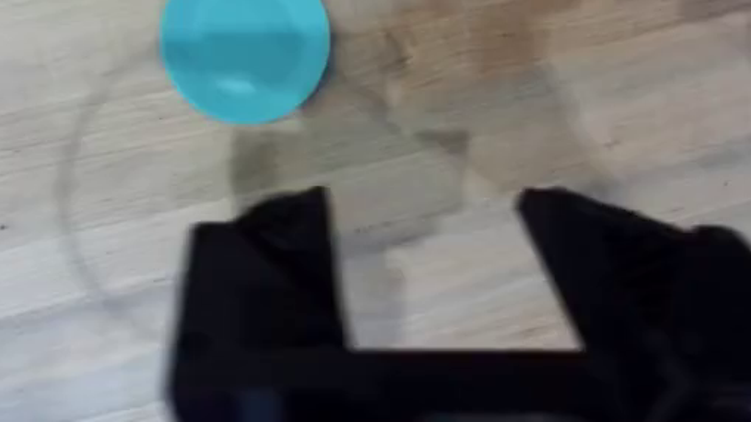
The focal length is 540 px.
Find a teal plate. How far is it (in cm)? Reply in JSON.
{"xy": [245, 24], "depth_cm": 36.9}
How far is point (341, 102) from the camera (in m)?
0.385
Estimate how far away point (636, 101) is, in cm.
40.2
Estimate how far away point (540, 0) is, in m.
0.388
